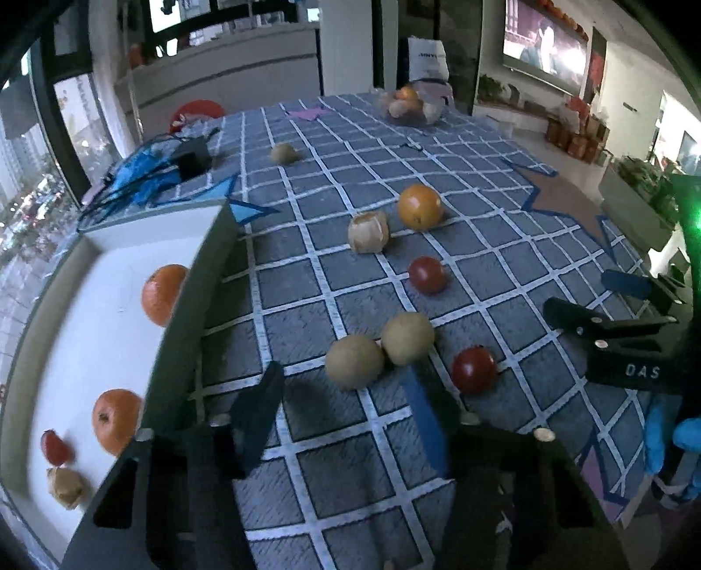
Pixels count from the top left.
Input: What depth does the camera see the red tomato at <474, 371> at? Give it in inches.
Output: Around 4.4 inches
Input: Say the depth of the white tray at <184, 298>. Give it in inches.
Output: Around 4.9 inches
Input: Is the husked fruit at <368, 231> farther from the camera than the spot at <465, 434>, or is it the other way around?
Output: The husked fruit at <368, 231>
